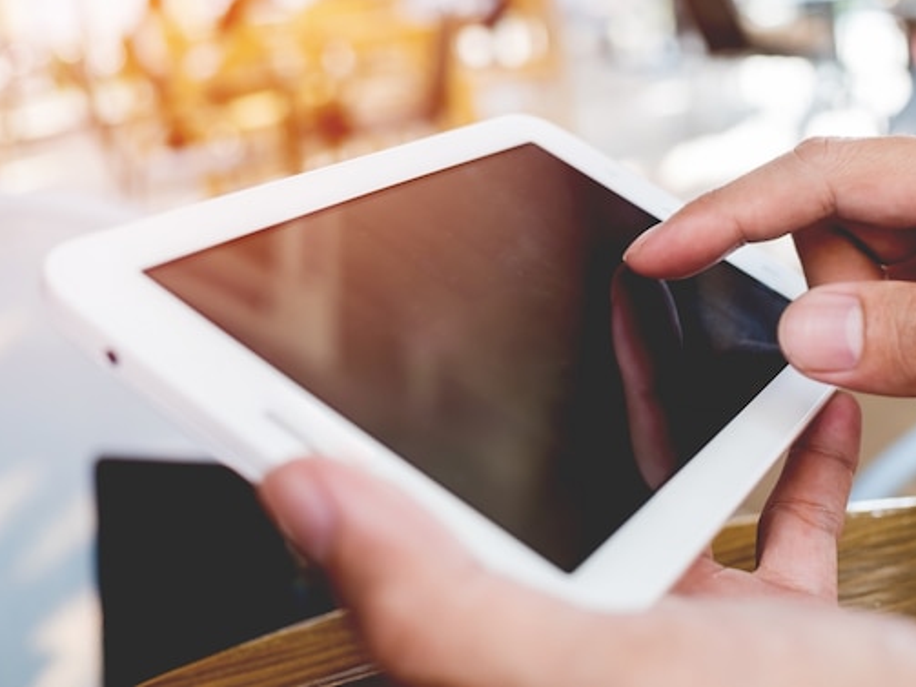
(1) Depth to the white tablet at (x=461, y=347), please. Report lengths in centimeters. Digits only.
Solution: 40.4
